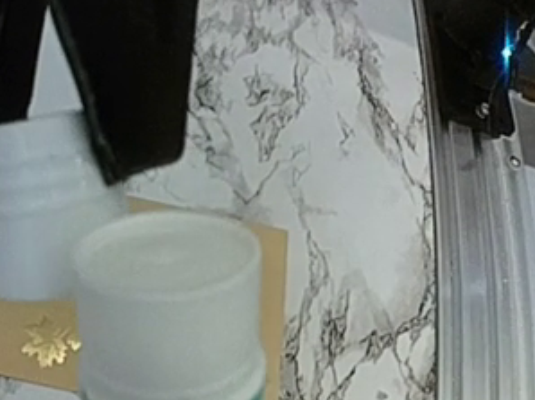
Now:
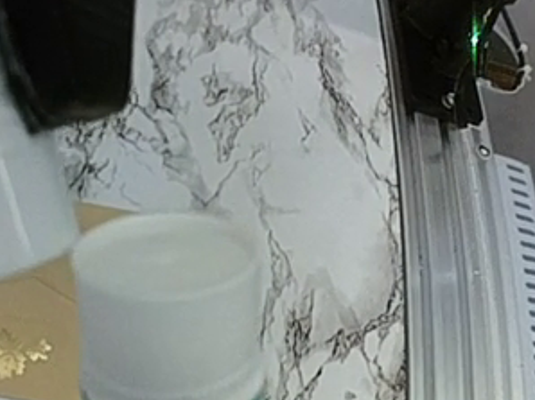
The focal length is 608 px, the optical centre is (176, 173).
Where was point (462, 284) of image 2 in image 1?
[491, 290]
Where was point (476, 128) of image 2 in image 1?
[508, 139]
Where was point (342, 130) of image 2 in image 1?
[379, 135]
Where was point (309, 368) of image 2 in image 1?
[343, 367]
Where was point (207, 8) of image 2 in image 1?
[250, 9]
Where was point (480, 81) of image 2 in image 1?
[512, 93]
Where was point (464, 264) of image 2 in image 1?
[493, 271]
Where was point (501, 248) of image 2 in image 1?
[529, 257]
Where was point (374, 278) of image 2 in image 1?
[407, 281]
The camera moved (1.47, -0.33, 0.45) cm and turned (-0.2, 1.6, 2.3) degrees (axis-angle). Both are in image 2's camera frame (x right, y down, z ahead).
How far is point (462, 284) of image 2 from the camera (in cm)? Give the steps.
Match in image 1: (491, 290)
Lens distortion: too large to triangulate
Depth by eye ~ 35.1 cm
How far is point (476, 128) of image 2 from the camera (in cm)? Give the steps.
Match in image 1: (508, 139)
Lens distortion: too large to triangulate
Depth by eye ~ 42.7 cm
